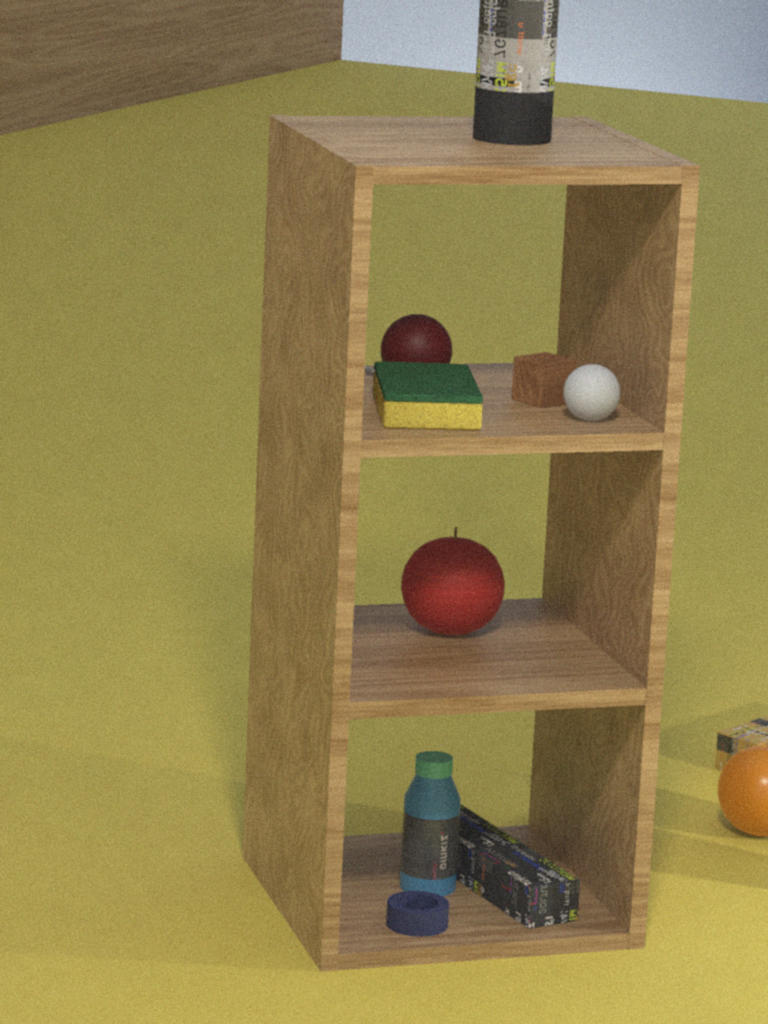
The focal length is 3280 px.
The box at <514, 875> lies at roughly 2.58m from the camera.
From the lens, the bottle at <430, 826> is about 2.61m away.
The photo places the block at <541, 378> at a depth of 2.52m.
